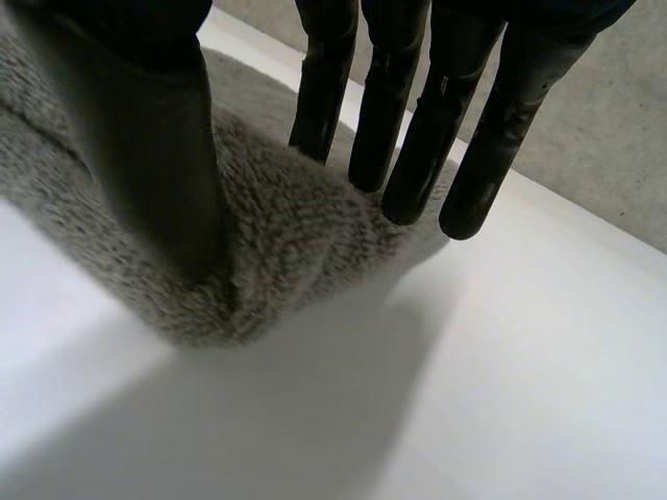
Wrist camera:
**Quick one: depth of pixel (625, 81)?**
Looks like 19.5 inches.

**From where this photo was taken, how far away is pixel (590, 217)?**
Pixel (590, 217) sits about 20.5 inches away.

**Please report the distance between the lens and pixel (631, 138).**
Looks like 20.0 inches.

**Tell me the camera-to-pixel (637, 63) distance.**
Somewhere near 19.1 inches.

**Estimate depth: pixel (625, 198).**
About 20.8 inches from the camera.

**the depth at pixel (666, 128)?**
That's 19.3 inches.

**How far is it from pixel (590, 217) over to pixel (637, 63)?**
It comes to 7.4 inches.

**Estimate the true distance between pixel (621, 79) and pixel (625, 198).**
Close to 5.8 inches.

